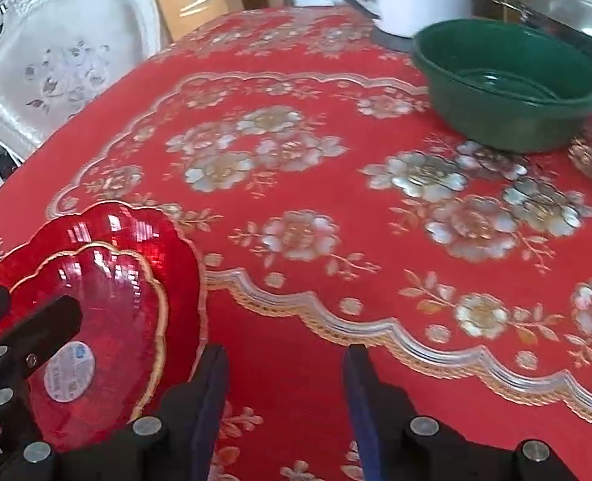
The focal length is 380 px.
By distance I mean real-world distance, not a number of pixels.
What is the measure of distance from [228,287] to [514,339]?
16.9 centimetres

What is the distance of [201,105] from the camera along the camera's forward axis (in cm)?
39.9

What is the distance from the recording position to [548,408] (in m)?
0.146

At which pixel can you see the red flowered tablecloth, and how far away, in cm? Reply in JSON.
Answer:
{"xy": [414, 238], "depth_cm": 23.0}

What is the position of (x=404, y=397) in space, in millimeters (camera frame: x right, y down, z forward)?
(28, 40, 90)

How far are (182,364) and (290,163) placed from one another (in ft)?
0.594

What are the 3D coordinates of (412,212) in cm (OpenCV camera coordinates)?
(7.7, -1.9, 24.3)

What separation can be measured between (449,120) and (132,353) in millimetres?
287

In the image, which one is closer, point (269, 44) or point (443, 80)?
point (443, 80)

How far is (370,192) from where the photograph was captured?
26.1 cm

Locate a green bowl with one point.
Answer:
(507, 89)

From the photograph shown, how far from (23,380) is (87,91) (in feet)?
2.756

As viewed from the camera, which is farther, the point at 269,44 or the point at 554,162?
the point at 269,44

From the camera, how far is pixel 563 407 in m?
0.144

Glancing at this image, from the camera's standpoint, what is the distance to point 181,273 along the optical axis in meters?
0.190

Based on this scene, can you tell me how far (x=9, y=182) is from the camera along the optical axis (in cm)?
41.0

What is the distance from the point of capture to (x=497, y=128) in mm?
245

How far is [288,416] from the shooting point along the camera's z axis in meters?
0.173

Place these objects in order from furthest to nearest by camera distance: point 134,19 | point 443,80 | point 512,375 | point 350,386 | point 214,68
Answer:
1. point 134,19
2. point 214,68
3. point 443,80
4. point 512,375
5. point 350,386
